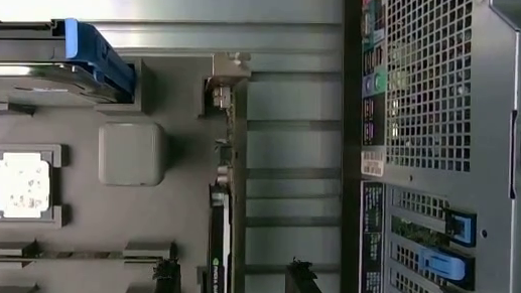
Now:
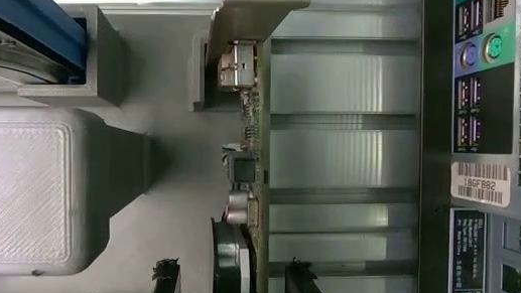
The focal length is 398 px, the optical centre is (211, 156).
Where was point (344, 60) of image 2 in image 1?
[295, 85]
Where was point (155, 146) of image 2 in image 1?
[173, 141]
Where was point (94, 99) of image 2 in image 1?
[138, 112]
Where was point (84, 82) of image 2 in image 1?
[132, 102]
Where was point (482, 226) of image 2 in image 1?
[381, 192]
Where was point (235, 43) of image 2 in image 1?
[220, 85]
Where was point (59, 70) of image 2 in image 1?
[119, 95]
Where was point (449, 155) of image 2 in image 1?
[360, 147]
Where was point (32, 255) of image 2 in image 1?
[141, 176]
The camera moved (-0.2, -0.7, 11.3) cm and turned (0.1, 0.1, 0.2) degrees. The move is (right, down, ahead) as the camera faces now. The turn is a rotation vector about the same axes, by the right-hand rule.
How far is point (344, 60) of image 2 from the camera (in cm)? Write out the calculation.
Same point in image 1: (295, 85)
Lens distortion: small
Corrected for the turn = (295, 85) rotated by (-0.1, -0.1, -0.2) degrees = (294, 85)
Disparity in x = 294 - 344 = -50 px
Pixels from centre = 294 - 211 = 83 px
Depth = (focal length · move right - pixels from centre · move ahead) / disparity = (398 · (-0.2) - 83 · 11.3) / (-50) = (-79.6 - 937.9) / (-50) = -1017.5 / (-50) = 20.4 cm
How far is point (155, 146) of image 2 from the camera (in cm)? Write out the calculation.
Same point in image 1: (173, 141)
Lens distortion: small
Corrected for the turn = (173, 141) rotated by (-0.1, -0.1, -0.2) degrees = (172, 142)
Disparity in x = 172 - 155 = 17 px
Pixels from centre = 172 - 211 = -39 px
Depth = (focal length · move right - pixels from centre · move ahead) / disparity = (398 · (-0.2) - (-39) · 11.3) / 17 = (-79.6 - (-440.7)) / 17 = 361.1 / 17 = 21.2 cm
